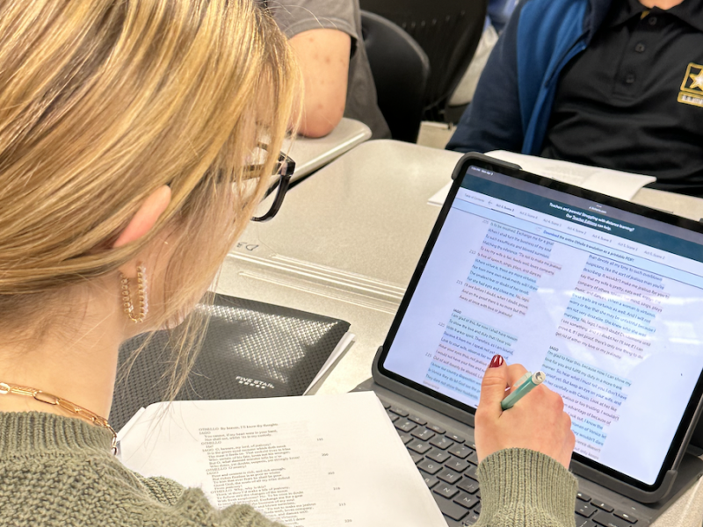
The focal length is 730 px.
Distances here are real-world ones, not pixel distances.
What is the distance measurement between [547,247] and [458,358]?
150 millimetres

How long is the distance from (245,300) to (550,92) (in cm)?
104

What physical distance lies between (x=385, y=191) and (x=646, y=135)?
2.11 ft

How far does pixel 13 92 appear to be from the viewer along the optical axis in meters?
0.41

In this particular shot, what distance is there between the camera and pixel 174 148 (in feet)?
1.49

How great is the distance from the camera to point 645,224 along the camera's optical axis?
2.38 ft

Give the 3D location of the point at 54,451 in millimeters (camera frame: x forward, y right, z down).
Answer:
(459, -187, 118)

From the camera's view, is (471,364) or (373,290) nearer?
(471,364)

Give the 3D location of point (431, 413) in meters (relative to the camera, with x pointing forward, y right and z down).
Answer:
(0.77, 0.08, 0.16)

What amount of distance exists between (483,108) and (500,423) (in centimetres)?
126

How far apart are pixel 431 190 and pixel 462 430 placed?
2.14 ft

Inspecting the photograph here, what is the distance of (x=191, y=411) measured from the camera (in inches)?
28.8

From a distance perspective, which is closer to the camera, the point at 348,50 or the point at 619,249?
the point at 619,249

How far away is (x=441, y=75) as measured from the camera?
290cm

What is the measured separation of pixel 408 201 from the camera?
128 centimetres

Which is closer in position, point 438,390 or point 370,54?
point 438,390

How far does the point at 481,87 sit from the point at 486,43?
1.44 meters

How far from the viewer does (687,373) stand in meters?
0.67

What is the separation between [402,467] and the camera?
69 centimetres

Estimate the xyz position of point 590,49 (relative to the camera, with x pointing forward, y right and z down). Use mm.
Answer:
(1624, 536, -479)

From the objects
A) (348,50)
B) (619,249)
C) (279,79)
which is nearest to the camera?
(279,79)

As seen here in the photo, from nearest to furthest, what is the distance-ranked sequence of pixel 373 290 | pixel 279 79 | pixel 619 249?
pixel 279 79 < pixel 619 249 < pixel 373 290

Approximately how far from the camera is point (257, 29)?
1.74 feet
